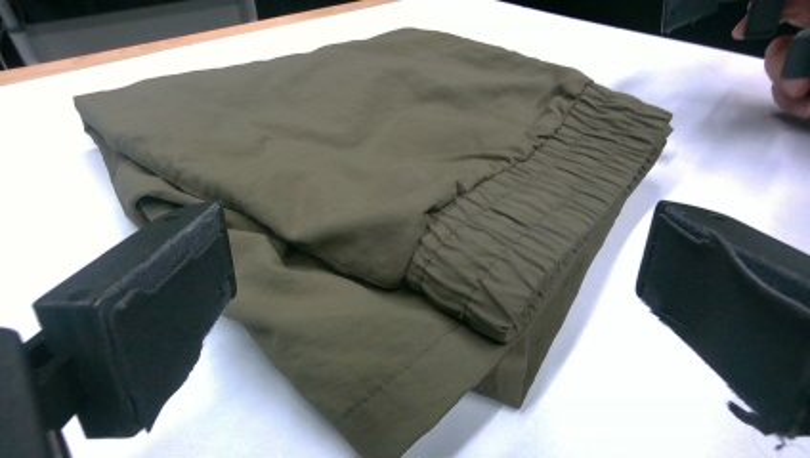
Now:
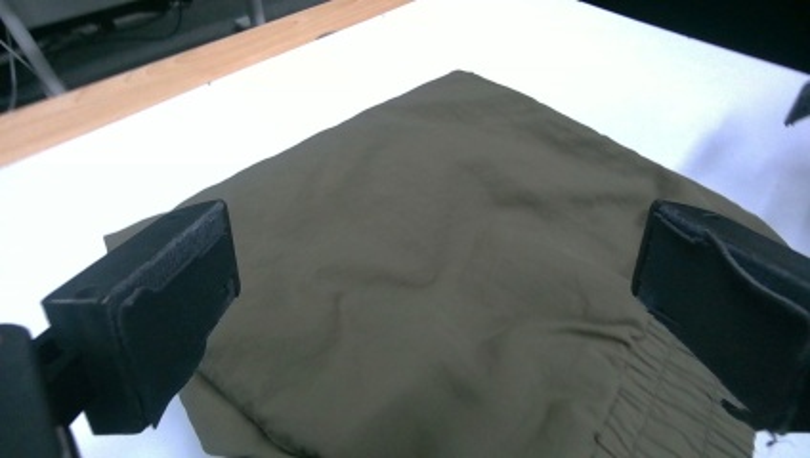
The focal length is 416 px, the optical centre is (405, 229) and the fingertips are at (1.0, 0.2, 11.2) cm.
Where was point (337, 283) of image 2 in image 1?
[267, 132]
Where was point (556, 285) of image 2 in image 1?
[458, 136]
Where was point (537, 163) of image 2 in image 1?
[455, 71]
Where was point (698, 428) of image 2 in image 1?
[556, 198]
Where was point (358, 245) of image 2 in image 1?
[292, 116]
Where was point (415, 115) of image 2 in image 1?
[359, 51]
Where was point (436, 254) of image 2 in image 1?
[360, 127]
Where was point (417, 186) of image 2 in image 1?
[350, 85]
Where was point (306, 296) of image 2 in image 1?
[237, 133]
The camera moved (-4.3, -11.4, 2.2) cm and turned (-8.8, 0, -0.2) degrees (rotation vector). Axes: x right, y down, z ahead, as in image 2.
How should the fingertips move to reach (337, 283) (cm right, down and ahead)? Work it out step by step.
Same point in image 1: (267, 132)
Lens distortion: small
Corrected for the turn = (267, 132) rotated by (8.8, 0, 0.2) degrees = (261, 61)
Shift in y = 61 - 283 = -222 px
Pixels from centre = 61 - 229 = -168 px
Depth = (focal length * move down - pixels from centre * move ahead) / shift = (416 * (-11.4) - (-168) * 2.2) / (-222) = (-4742.4 - (-369.6)) / (-222) = -4372.8 / (-222) = 19.7 cm
Right of the camera = (x - centre x) * depth / focal length = (337 - 405) * 19.7 / 416 = -3.2 cm
Down from the camera = (y - centre y) * depth / focal length = (283 - 229) * 19.7 / 416 = 2.6 cm
From the fingertips = (right, down, depth) - fingertips = (-3.2, 2.6, 19.7) - (1.0, 0.2, 11.2) = (-4.2, 2.4, 8.5) cm
Would closing now pinch that exact spot? no
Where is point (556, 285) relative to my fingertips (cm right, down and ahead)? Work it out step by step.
Same point in image 1: (458, 136)
Lens distortion: small
Corrected for the turn = (458, 136) rotated by (8.8, 0, 0.2) degrees = (461, 66)
Shift in y = 66 - 285 = -219 px
Pixels from centre = 66 - 229 = -163 px
Depth = (focal length * move down - pixels from centre * move ahead) / shift = (416 * (-11.4) - (-163) * 2.2) / (-219) = (-4742.4 - (-358.6)) / (-219) = -4383.8 / (-219) = 20.0 cm
Right of the camera = (x - centre x) * depth / focal length = (556 - 405) * 20.0 / 416 = 7.3 cm
Down from the camera = (y - centre y) * depth / focal length = (285 - 229) * 20.0 / 416 = 2.7 cm
From the fingertips = (right, down, depth) - fingertips = (7.3, 2.7, 20.0) - (1.0, 0.2, 11.2) = (6.3, 2.5, 8.8) cm
Would closing now pinch that exact spot? no
